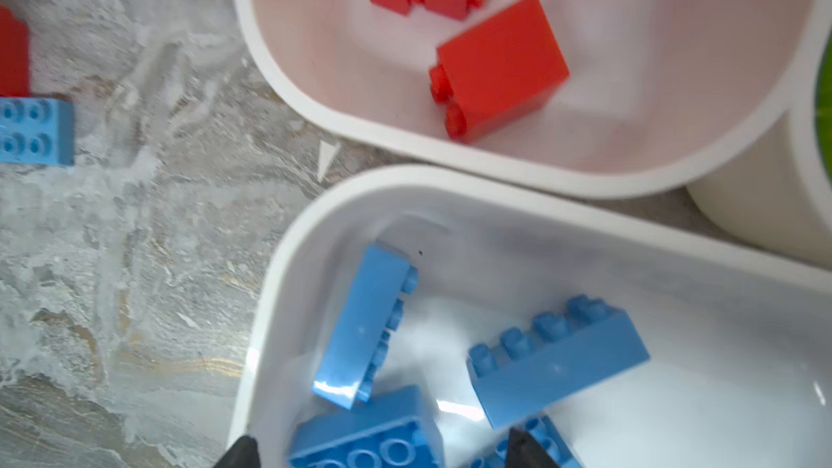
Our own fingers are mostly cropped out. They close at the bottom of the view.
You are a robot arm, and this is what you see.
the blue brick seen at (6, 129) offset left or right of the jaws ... left: 195 mm
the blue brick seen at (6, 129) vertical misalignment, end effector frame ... up: 55 mm
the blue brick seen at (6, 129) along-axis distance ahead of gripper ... 137 mm
